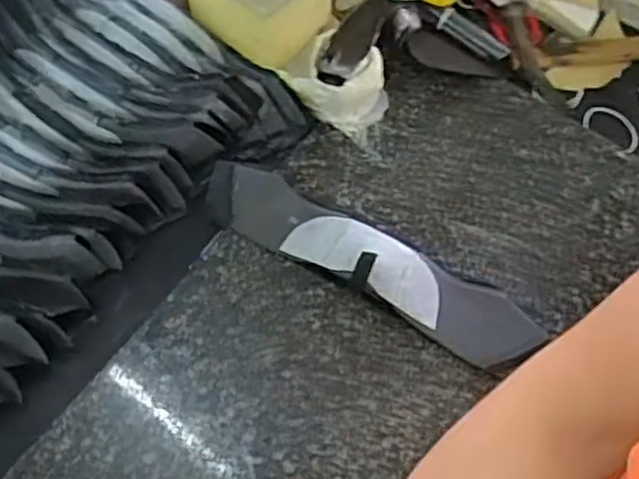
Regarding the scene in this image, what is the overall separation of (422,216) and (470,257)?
5.7cm

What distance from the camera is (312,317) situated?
63.3 cm

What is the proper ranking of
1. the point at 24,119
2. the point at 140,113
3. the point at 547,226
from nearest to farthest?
the point at 24,119 < the point at 140,113 < the point at 547,226

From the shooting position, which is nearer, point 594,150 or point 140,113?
point 140,113

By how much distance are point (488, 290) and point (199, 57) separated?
0.343 m

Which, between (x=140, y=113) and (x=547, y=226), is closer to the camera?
(x=140, y=113)

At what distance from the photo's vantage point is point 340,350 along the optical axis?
0.624 metres

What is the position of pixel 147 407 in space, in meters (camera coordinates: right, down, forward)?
(-0.145, 0.139, 0.588)

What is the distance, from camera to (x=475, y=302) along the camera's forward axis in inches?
25.16

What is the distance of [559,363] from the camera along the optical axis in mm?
355

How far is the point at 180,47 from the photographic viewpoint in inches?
25.00

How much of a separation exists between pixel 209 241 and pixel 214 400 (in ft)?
0.474

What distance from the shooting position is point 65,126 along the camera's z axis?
0.564 metres

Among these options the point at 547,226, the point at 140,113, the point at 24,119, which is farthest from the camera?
the point at 547,226

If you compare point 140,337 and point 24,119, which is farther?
point 140,337

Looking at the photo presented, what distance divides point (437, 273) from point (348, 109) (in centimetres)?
18.5

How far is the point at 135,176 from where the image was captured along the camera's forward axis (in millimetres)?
619

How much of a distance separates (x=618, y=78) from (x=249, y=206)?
41.1 centimetres

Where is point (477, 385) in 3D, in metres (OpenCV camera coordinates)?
(0.132, 0.121, 0.622)

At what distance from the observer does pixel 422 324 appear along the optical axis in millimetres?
625

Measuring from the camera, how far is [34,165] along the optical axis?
558 millimetres

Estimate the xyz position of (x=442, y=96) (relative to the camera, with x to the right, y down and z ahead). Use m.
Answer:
(0.126, -0.149, 0.726)

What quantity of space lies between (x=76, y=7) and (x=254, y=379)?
36.2 cm
